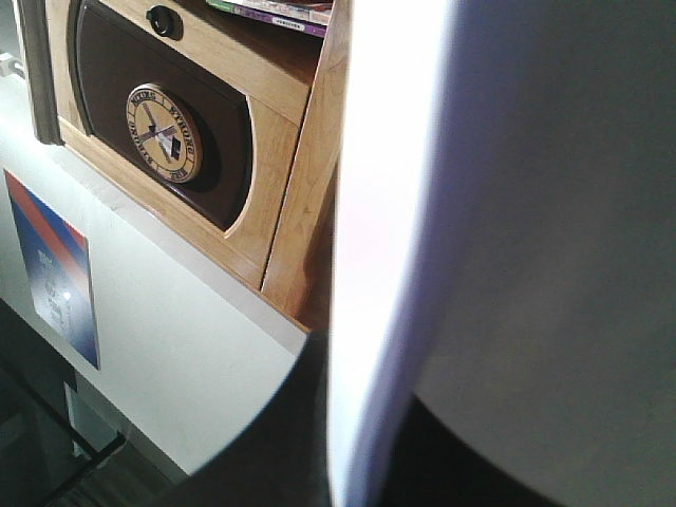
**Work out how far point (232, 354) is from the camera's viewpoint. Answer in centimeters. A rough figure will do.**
109 cm

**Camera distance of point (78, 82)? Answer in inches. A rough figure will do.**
37 in

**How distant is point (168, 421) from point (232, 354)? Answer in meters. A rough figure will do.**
0.58 m

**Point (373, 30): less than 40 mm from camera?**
no

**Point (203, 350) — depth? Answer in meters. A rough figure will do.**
1.16 m

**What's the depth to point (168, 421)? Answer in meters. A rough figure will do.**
1.52 m

